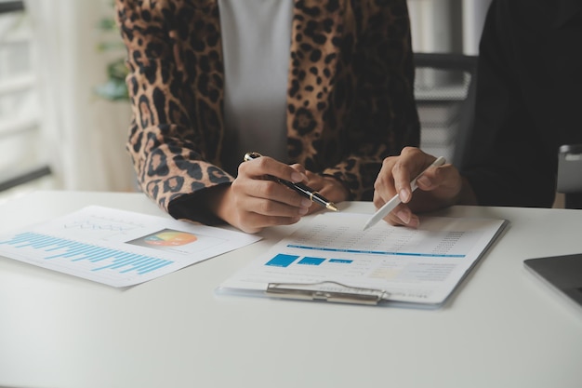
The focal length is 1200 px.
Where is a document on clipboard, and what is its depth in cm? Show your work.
Location: (367, 260)
Edge pixels: (217, 288), (493, 241)
Size in the image = √((493 − 217)² + (288 − 241)²) = 280 px
True size ≈ 28.2 cm
Depth = focal length × true size / size in the image = 1200 × 28.2 / 280 = 120.9 cm
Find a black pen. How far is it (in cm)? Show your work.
Location: (298, 187)
Edge pixels: (244, 153), (337, 210)
Size in the image = √((337 − 244)² + (210 − 153)²) = 109 px
True size ≈ 11.9 cm
Depth = focal length × true size / size in the image = 1200 × 11.9 / 109 = 131.0 cm
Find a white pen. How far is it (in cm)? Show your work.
Location: (397, 197)
Edge pixels: (363, 229), (443, 157)
Size in the image = √((443 − 363)² + (229 − 157)²) = 108 px
True size ≈ 11.6 cm
Depth = focal length × true size / size in the image = 1200 × 11.6 / 108 = 128.9 cm
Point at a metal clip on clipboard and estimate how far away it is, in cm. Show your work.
Location: (326, 292)
Edge pixels: (267, 288), (387, 296)
Size in the image = √((387 − 267)² + (296 − 288)²) = 120 px
True size ≈ 11.3 cm
Depth = focal length × true size / size in the image = 1200 × 11.3 / 120 = 113.0 cm
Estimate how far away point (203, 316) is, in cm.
111.0
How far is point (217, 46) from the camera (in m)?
1.752
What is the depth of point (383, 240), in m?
1.283
